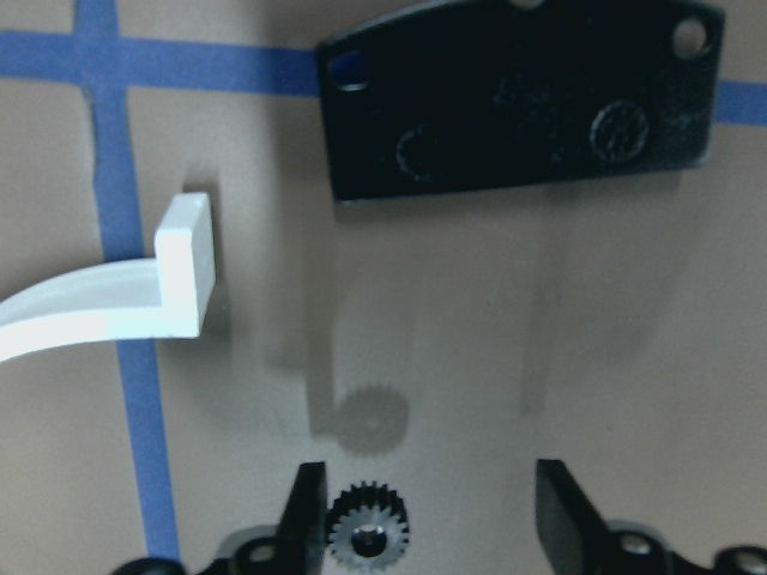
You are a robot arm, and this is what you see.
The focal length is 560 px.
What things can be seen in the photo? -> A black plate with holes, a curved white part, a small gear, strips of blue tape and the two black gripper fingers.
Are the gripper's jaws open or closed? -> Open
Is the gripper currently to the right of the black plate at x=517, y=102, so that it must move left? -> no
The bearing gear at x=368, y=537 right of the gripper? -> no
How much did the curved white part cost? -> Can't tell from the photo
